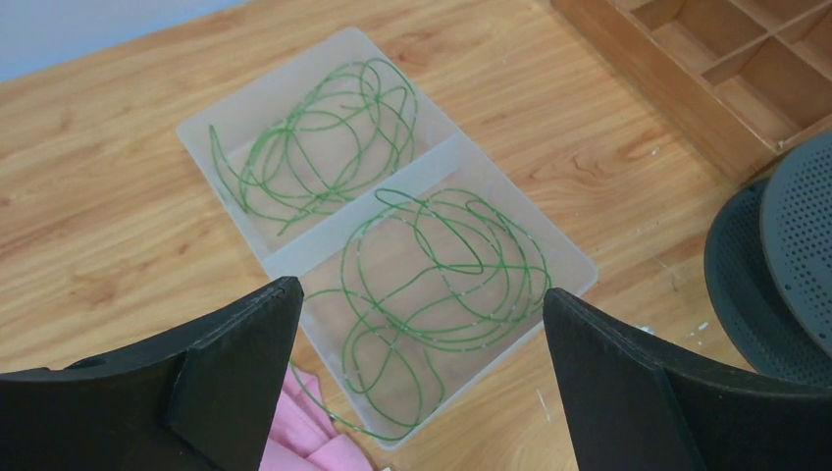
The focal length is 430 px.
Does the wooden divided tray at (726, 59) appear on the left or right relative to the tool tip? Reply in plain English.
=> For the wooden divided tray, it's right.
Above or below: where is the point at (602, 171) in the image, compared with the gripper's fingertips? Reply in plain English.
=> In the image, the point at (602, 171) is above the gripper's fingertips.
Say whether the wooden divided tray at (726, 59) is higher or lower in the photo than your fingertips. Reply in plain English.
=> In the photo, the wooden divided tray at (726, 59) appears higher than the fingertips.
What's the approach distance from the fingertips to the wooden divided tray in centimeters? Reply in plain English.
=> It's 26.1 cm.
